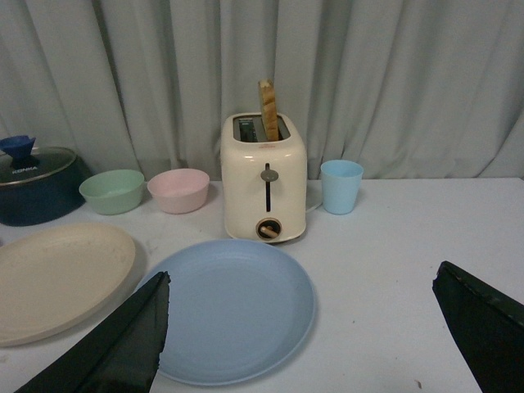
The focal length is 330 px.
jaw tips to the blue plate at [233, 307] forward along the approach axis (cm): 21.9
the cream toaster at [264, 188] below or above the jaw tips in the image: above
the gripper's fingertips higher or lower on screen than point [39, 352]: higher
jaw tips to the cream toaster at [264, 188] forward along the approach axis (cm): 34.2
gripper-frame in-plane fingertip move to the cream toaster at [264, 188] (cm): 0.7 left, 15.2 down
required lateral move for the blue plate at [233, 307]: left
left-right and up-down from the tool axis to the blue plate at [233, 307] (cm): 4.6 left, 26.0 down
